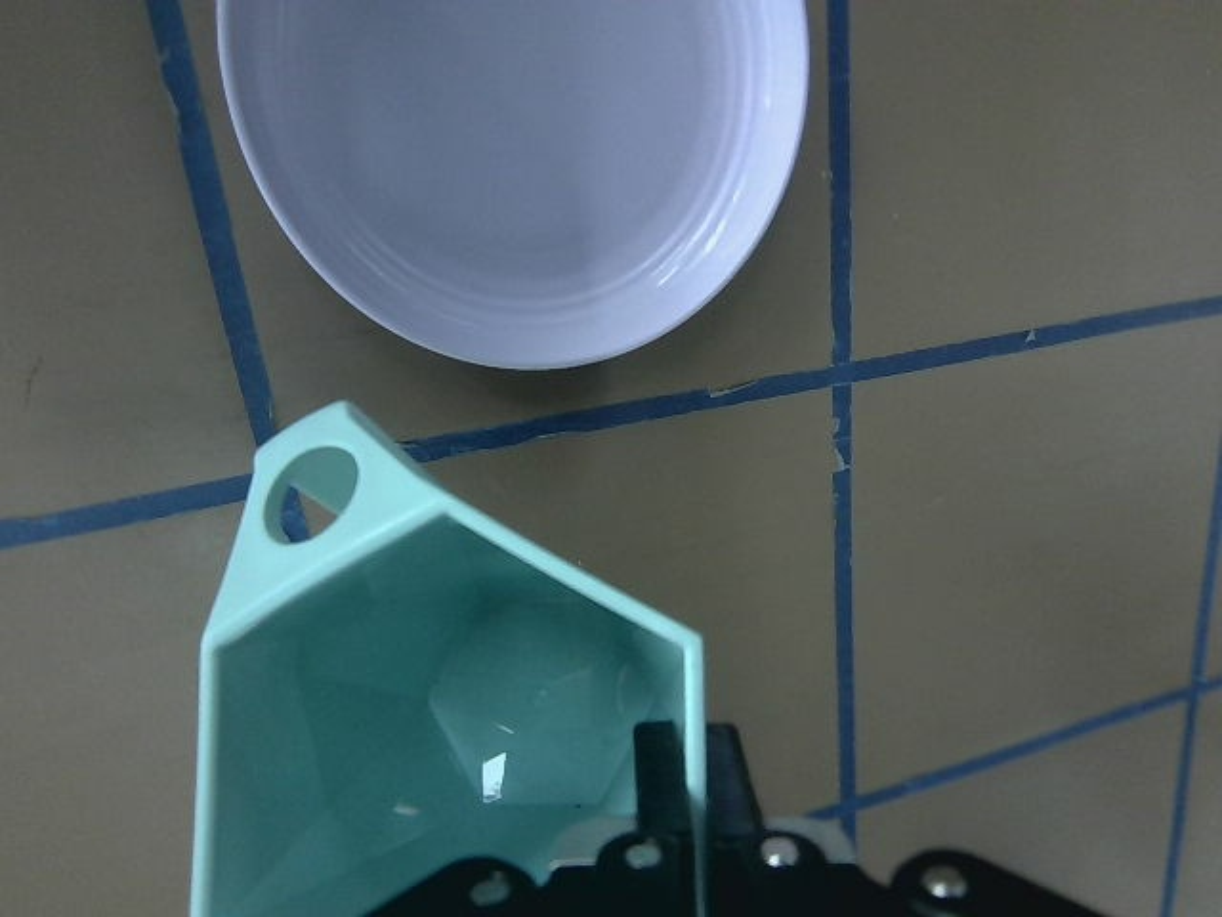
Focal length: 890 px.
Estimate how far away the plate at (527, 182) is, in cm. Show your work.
Physical size ≈ 18.6 cm
Edge pixels: (258, 184), (785, 184)
Size in pixels = 785 - 258 = 527 px
Distance = focal length * physical size / size in pixels = 890 * 18.6 / 527 = 31.4 cm
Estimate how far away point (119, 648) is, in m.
0.339
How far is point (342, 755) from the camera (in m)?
0.181
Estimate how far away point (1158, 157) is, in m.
0.413
